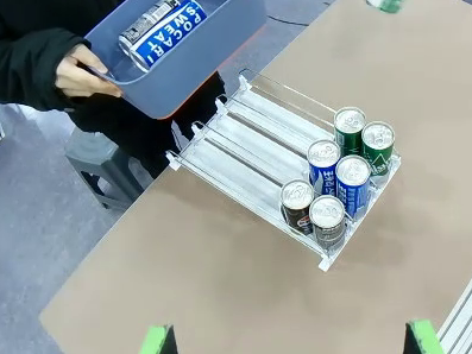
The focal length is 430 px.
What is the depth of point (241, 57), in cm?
219.9
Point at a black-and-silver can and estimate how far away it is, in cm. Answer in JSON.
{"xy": [326, 213], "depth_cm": 62.2}
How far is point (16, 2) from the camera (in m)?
0.562
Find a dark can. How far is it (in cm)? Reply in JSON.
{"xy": [296, 195], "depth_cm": 64.1}
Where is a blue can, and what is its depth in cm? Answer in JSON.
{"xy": [188, 16], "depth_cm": 63.2}
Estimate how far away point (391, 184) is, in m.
0.766
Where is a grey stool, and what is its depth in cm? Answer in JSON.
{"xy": [95, 158], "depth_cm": 145.6}
